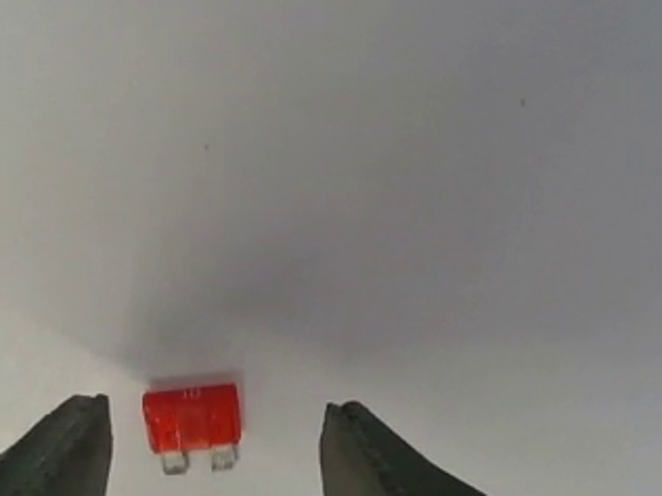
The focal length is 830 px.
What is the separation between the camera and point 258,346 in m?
0.16

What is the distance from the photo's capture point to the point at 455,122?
156mm

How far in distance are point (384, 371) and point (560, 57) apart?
0.07 metres

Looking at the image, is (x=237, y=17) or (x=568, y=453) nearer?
(x=237, y=17)

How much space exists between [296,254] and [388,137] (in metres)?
0.03

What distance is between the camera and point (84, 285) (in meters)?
0.15

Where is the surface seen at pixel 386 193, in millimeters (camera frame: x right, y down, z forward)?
(10, -10, 157)

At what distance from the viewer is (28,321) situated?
15.2cm

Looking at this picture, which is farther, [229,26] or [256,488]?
[256,488]

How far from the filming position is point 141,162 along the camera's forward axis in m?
0.15

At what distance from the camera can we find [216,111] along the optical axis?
5.82 inches

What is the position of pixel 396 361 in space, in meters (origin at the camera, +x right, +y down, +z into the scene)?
(0.013, 0.023, 0.167)

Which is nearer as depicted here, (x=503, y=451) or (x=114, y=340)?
(x=114, y=340)

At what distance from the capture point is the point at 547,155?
0.527ft

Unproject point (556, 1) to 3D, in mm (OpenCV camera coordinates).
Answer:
(39, -43, 153)

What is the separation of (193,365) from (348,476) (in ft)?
0.19

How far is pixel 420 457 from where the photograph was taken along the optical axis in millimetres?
109

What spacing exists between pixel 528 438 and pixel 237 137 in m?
0.09

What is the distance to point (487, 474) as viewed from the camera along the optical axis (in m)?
0.18

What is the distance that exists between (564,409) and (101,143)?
0.11 metres

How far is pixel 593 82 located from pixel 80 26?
92 mm
